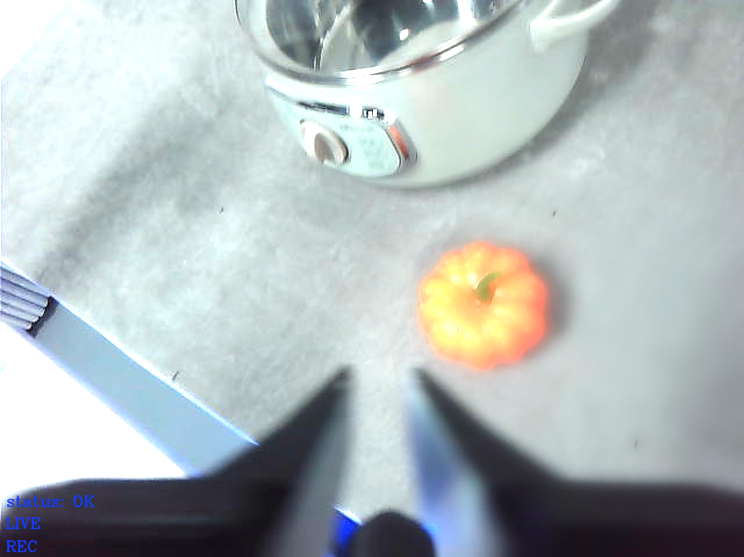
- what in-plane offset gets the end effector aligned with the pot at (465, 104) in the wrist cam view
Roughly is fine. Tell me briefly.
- 5 cm right and 5 cm up, roughly.
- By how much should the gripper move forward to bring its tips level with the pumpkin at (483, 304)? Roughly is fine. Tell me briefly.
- The pumpkin at (483, 304): 18 cm.
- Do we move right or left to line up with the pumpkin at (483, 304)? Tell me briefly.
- Pretty sure it's right.
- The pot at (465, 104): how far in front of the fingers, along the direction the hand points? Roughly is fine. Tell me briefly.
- 23 cm.
